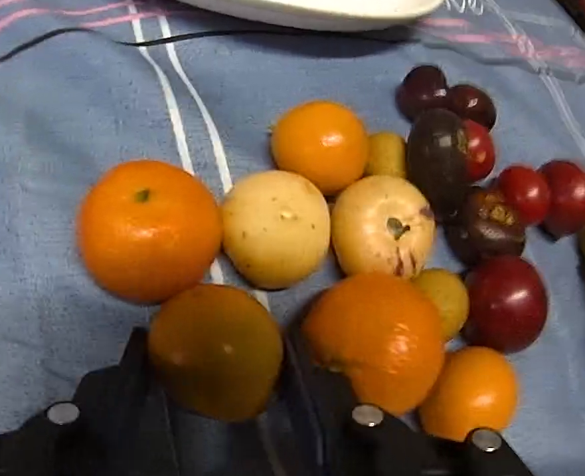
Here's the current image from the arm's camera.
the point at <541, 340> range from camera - 171 mm
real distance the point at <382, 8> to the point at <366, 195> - 159 mm
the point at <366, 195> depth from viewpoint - 139 mm
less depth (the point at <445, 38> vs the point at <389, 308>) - the point at <389, 308>
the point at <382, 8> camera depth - 226 mm
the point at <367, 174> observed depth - 159 mm
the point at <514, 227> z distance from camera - 165 mm
